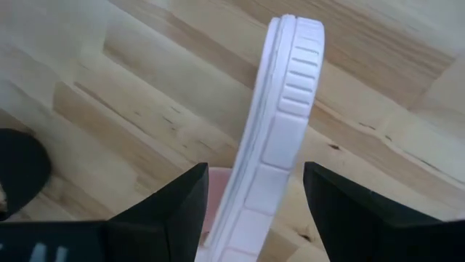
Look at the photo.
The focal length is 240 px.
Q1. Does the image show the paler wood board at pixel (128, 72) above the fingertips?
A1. Yes.

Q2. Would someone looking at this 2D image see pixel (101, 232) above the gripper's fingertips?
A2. No.

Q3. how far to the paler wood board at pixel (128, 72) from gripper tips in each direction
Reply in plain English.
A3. To touch the paler wood board, the robot must shift its gripper 10.9 centimetres to the left, 3.1 centimetres up and 12.1 centimetres forward.

